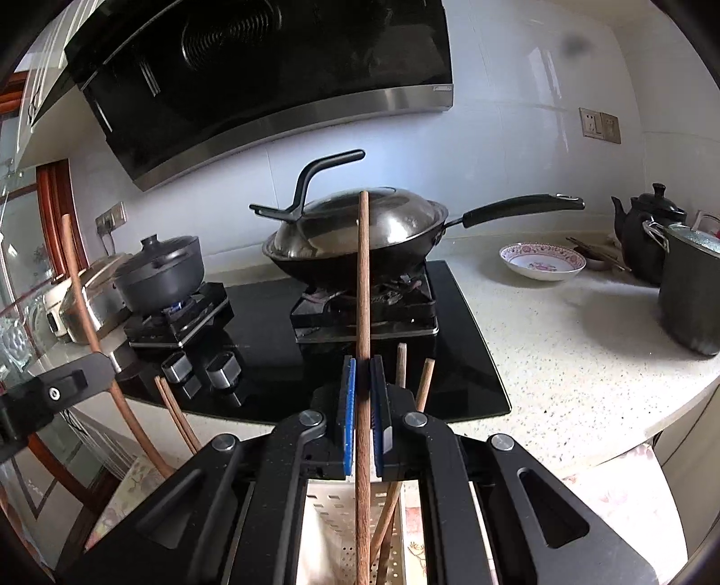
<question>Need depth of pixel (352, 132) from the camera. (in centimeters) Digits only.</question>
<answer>59.1</answer>
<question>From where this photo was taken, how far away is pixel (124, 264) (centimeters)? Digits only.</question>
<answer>42.6</answer>
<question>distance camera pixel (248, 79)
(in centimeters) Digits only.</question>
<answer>41.4</answer>
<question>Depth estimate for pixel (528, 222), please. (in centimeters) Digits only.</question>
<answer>63.3</answer>
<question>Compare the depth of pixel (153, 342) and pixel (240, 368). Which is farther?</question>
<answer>pixel (153, 342)</answer>
